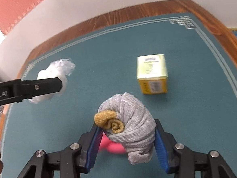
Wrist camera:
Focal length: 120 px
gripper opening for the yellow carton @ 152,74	48 millimetres
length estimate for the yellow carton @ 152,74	68 millimetres
